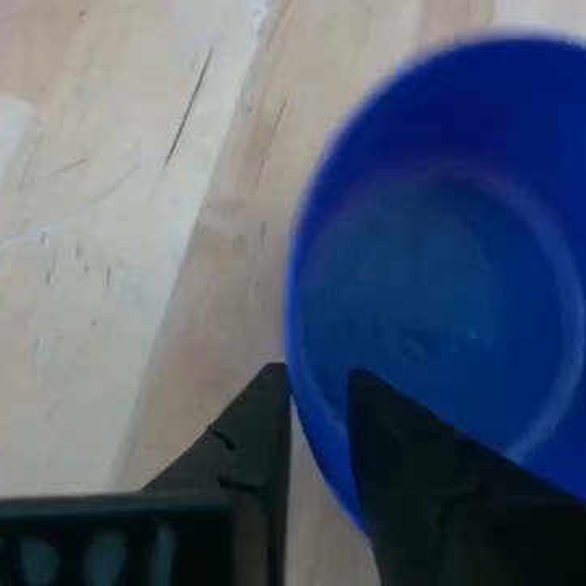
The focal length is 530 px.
Aligning the claw with the blue bowl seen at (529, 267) in the gripper's frame takes 0.068 metres to the right and 0.009 metres up.
The distance from the camera to the blue bowl is 0.161 metres.
